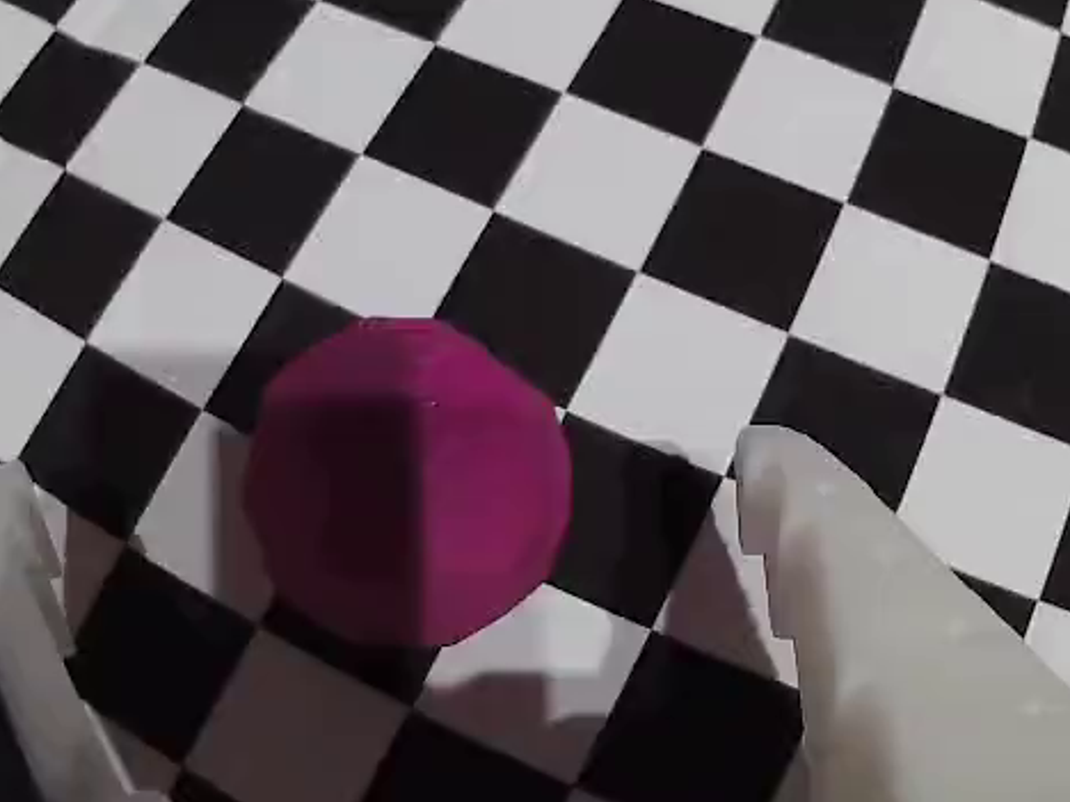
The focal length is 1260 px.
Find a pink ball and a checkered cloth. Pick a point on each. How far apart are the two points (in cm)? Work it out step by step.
Pink ball: at (408, 490), depth ≈ 11.2 cm
Checkered cloth: at (828, 101), depth ≈ 16.7 cm
Difference in the image plane ≈ 6.3 cm
Depth difference = 16.7 - 11.2 = 5.5 cm
Straight-line distance = √(difference in the image plane² + depth difference²) = √(6.3² + 5.5²) = 8.4 cm
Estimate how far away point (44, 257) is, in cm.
15.6
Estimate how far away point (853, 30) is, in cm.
17.3
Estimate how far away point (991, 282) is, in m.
0.154
